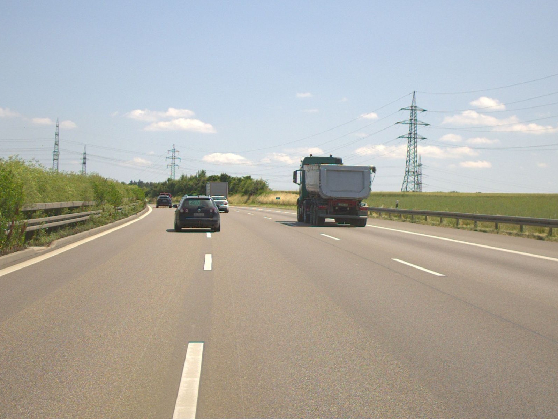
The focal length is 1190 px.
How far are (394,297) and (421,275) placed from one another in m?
5.32

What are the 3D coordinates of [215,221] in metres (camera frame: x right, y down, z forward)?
(-2.44, 0.45, 45.69)

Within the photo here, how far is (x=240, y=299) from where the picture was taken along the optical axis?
1773 centimetres

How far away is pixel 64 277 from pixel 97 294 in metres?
3.84

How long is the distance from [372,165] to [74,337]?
148 ft

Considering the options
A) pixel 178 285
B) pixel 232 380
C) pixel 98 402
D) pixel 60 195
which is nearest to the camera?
pixel 98 402

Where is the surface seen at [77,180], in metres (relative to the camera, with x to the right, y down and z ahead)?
(-8.19, -1.16, 48.49)

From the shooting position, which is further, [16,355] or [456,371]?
[16,355]

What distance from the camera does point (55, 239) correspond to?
3433 cm

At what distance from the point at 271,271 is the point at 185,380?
14183 millimetres

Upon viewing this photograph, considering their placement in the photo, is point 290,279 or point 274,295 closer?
point 274,295

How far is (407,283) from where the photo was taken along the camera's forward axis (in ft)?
69.2

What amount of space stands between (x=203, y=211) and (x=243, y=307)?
28.9 meters

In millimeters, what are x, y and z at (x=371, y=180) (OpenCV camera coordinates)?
(4433, -1381, 57195)

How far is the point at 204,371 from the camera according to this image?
10.8 metres

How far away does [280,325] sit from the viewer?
14339 millimetres

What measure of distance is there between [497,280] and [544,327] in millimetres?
7885

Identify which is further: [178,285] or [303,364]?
[178,285]

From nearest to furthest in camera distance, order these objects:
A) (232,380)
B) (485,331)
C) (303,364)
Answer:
(232,380)
(303,364)
(485,331)

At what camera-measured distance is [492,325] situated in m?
14.5

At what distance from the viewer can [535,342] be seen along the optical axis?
42.0ft

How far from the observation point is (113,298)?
17.6 metres

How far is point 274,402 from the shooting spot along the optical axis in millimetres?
9099
